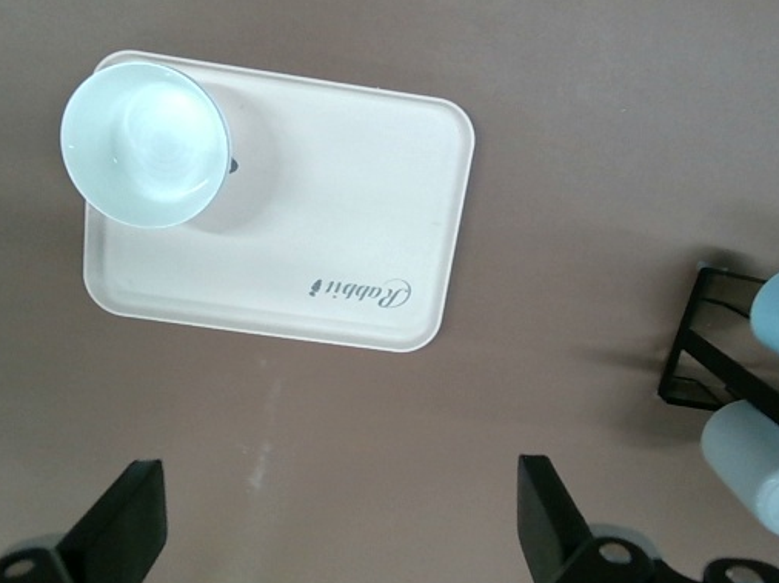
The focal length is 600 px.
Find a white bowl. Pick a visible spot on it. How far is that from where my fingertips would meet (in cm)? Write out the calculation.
Where the fingertips would meet: pixel (344, 469), depth ≈ 16.4 cm
White bowl: pixel (142, 137), depth ≈ 46.7 cm
Forward = object depth − fingertip depth = 46.7 − 16.4 = 30.3 cm
Right of the fingertips ≈ -17.8 cm
Down from the fingertips ≈ -14.5 cm
Total distance = √(forward² + right² + down²) = √(30.3² + (-17.8)² + (-14.5)²) = 38.0 cm
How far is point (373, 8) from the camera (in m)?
0.464
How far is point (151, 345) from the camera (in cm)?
53.0
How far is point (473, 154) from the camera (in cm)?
49.6
